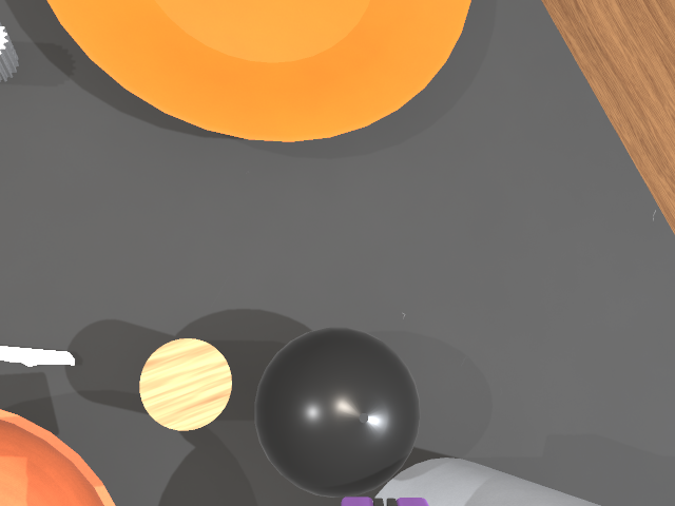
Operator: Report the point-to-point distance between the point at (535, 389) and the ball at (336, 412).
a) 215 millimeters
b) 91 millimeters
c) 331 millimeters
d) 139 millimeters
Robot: d
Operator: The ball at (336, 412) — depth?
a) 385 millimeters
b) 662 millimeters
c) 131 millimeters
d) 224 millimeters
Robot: d
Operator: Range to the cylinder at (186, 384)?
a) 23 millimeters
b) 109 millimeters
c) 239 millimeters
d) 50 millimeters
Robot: c
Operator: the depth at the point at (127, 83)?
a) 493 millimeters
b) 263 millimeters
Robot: b
